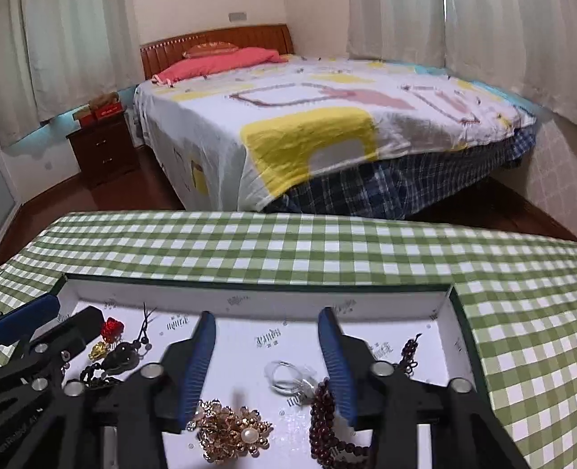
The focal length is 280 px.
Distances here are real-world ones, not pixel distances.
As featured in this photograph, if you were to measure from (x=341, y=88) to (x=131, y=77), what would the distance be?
6.288 feet

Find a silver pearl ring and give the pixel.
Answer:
[287,376]

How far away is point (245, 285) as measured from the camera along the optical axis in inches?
7.30

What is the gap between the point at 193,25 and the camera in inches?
69.14

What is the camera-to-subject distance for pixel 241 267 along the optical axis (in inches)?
10.46

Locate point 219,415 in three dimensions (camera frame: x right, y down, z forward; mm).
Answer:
(-40, 108, 135)

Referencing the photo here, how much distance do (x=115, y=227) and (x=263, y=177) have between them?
22.7 cm

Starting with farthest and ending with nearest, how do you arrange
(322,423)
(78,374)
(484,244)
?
(484,244), (78,374), (322,423)

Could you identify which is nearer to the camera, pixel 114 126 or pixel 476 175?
pixel 476 175

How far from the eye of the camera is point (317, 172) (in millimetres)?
386

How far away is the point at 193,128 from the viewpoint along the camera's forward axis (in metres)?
0.472

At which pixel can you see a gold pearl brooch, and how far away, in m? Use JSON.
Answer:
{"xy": [235, 430], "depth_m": 0.124}

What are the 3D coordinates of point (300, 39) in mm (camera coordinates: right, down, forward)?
(148, -1850, 2131)

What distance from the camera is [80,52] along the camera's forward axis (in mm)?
1284

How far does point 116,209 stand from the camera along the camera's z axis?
1384 millimetres

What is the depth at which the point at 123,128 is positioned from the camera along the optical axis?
5.258ft

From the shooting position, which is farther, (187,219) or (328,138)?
(328,138)

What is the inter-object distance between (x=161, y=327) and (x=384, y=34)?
188.9cm

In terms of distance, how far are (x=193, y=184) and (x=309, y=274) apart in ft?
1.486
